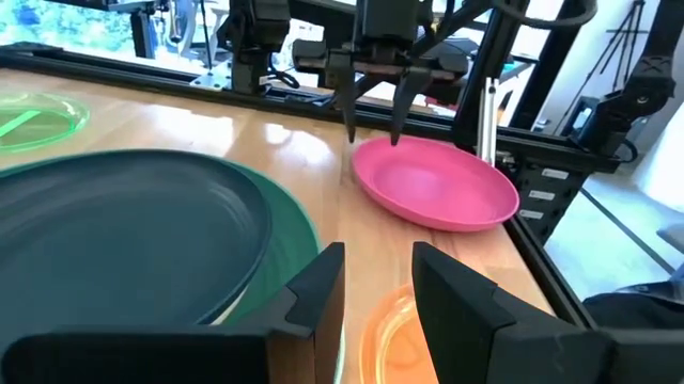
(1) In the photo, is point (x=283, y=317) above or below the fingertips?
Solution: Point (x=283, y=317) appears below the fingertips in the photo.
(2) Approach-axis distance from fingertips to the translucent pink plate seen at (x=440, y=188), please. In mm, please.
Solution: Estimated 320mm.
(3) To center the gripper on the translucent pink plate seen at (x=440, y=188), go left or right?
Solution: Right, no doubt.
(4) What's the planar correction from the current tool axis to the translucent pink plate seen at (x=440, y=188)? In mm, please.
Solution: Move 110mm right and 86mm down.
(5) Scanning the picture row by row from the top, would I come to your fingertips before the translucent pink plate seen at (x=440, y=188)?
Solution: No.
